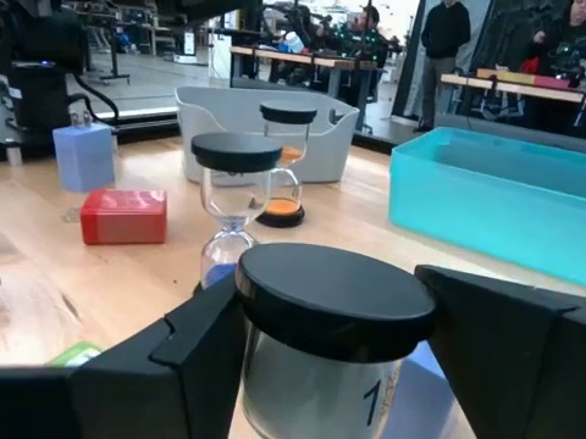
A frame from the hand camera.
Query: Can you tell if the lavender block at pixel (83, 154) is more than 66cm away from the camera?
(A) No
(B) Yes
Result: (A)
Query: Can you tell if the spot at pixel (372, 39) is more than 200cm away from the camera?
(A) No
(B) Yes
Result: (B)
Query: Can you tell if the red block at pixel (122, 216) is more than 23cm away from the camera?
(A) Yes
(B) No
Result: (A)
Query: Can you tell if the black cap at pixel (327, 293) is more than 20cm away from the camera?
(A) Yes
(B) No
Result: (B)
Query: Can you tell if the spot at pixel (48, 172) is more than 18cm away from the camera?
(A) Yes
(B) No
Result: (A)
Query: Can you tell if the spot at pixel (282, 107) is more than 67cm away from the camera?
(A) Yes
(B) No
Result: (B)
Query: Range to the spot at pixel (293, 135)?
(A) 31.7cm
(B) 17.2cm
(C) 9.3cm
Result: (A)
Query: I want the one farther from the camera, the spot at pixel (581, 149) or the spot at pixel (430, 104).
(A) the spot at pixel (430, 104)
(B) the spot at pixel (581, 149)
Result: (A)
